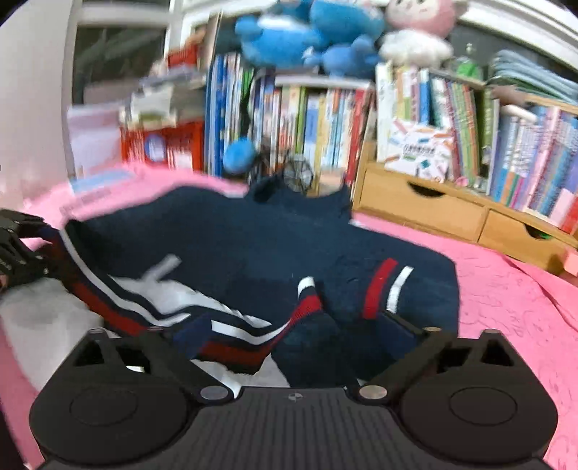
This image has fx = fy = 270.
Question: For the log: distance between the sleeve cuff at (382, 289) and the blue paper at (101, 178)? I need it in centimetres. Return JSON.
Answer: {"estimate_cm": 71.5}

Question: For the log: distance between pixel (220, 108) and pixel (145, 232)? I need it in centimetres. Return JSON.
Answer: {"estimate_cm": 35.6}

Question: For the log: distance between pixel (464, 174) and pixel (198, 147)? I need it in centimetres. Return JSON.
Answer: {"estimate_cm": 56.3}

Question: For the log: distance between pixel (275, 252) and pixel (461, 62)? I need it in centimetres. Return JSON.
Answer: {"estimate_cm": 52.9}

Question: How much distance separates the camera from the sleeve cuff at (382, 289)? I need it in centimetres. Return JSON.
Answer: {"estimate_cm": 24.7}

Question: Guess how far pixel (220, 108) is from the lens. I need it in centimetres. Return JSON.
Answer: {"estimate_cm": 51.8}

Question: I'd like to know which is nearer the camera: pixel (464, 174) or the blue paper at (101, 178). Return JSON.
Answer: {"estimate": "pixel (464, 174)"}

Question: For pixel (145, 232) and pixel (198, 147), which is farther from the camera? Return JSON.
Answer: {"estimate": "pixel (198, 147)"}

